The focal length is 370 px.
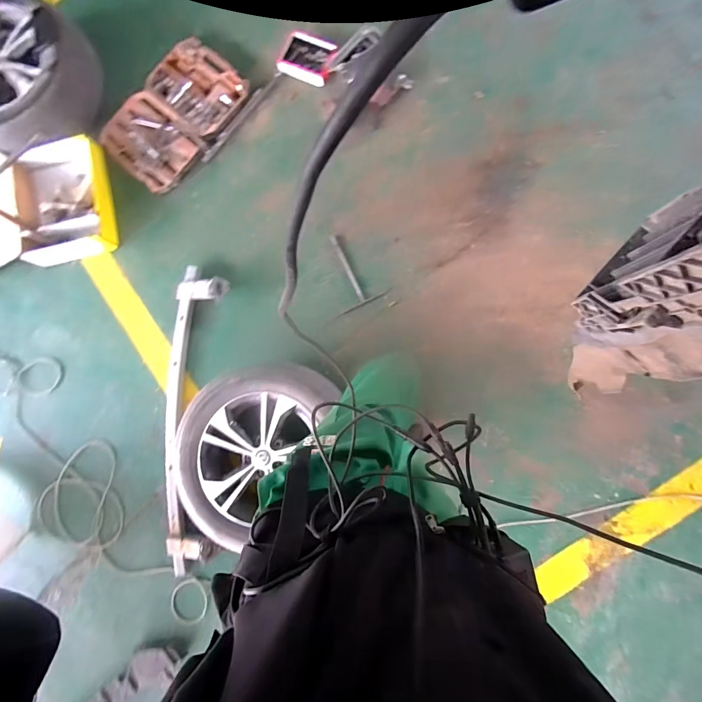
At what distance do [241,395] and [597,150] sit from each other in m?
1.460

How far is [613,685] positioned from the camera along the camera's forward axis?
3.927 feet

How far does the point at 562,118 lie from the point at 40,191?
2041mm

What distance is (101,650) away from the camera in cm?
131.1

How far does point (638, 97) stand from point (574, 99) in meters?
0.183

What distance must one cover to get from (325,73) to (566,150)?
94.5cm

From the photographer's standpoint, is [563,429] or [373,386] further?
[563,429]

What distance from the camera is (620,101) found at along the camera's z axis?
121.4cm

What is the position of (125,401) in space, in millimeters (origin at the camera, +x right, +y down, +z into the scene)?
(-867, 193, 1418)

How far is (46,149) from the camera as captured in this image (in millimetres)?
1492

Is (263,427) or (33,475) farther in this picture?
(33,475)

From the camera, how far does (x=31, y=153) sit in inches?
57.99

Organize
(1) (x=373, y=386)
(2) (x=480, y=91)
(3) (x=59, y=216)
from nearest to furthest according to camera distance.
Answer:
(1) (x=373, y=386) < (2) (x=480, y=91) < (3) (x=59, y=216)

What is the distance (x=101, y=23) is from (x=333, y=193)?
1.053 metres

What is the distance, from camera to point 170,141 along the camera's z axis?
1.456m

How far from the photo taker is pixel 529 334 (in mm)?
1325

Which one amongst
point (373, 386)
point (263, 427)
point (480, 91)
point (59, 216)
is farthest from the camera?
point (59, 216)

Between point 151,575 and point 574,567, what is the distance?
4.875 ft

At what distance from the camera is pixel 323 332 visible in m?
1.376

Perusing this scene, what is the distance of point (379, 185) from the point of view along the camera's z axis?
56.23 inches

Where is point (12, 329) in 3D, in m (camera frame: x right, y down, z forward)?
(-1.301, -0.081, 1.419)

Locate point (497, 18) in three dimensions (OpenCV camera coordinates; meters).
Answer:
(0.499, -1.135, 1.258)
